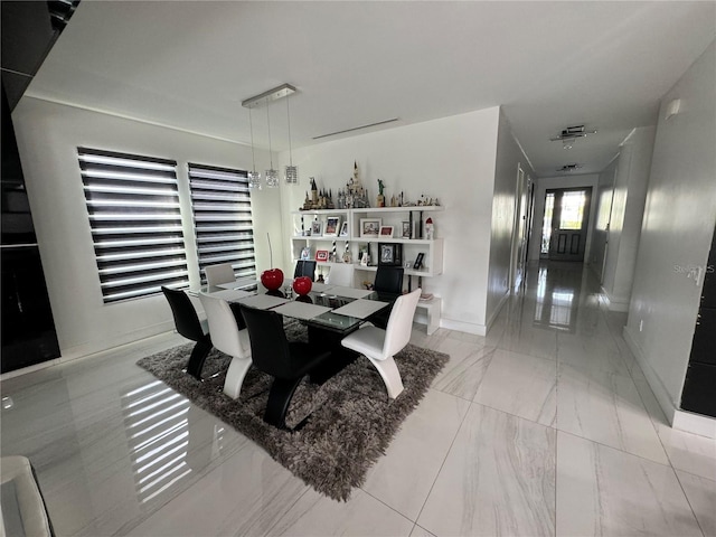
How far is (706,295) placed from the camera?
70.9 inches

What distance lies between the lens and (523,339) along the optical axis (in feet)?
10.9

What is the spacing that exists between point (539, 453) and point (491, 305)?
2.17 metres

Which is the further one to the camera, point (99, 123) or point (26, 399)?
point (99, 123)

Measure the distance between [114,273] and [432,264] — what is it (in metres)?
3.76

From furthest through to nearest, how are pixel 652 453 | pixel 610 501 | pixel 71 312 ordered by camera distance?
1. pixel 71 312
2. pixel 652 453
3. pixel 610 501

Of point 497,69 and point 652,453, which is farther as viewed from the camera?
point 497,69

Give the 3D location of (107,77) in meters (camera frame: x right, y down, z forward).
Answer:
(-2.08, -1.59, 2.37)

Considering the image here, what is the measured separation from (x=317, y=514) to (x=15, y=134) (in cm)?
401

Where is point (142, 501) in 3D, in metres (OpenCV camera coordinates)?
(-1.15, 1.24, 1.51)

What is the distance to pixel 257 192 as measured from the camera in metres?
4.79

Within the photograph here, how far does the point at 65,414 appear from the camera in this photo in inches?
86.7

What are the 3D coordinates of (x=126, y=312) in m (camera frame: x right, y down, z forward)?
(-2.79, 0.53, 3.43)

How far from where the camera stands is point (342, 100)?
9.33ft

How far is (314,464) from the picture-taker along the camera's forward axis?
1672 mm

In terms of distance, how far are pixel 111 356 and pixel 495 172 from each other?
15.5ft

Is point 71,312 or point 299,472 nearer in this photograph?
point 299,472

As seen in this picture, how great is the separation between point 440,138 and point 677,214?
224 centimetres

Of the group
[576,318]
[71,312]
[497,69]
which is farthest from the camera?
[576,318]

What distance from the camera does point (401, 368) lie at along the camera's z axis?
2.66 m

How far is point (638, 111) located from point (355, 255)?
3.73 metres

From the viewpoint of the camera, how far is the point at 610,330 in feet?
11.6

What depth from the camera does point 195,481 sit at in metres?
1.62
